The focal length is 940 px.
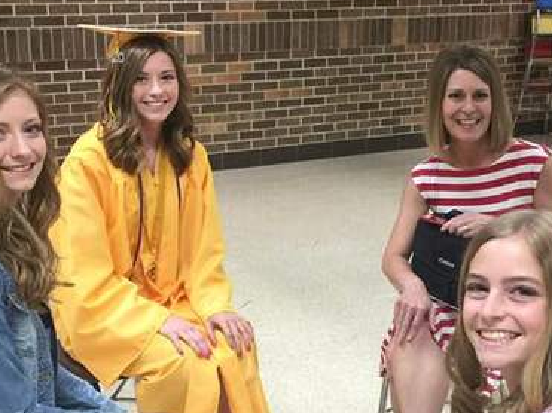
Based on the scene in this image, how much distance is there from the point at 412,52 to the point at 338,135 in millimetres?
893

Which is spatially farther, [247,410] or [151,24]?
[151,24]

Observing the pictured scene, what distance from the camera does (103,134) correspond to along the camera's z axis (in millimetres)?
2516

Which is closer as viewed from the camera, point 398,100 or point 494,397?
point 494,397

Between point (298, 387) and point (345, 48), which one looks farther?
point (345, 48)

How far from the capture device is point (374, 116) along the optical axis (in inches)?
289

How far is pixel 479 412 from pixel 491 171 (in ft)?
3.87

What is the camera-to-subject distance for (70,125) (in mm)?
6156

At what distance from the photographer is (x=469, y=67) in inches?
99.0

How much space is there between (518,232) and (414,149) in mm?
6340

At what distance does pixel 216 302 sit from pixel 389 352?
1.67 ft

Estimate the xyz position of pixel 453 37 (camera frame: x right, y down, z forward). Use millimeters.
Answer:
(1387, -1315, 7466)

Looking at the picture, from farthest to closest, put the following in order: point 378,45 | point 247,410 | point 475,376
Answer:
point 378,45 → point 247,410 → point 475,376

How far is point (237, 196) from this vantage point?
19.7 ft

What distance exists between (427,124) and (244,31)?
4.11 m

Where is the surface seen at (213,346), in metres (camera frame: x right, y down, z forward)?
(-0.16, 0.36, 2.43)

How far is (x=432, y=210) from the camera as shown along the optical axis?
2.63 metres

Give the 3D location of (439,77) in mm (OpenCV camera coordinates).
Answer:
(443, -346, 2571)

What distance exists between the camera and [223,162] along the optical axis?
22.2 feet

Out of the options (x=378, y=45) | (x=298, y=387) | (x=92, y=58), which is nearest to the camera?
(x=298, y=387)

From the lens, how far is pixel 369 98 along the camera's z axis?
728 cm

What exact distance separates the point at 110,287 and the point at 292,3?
4.62m

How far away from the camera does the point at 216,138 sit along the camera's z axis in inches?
263
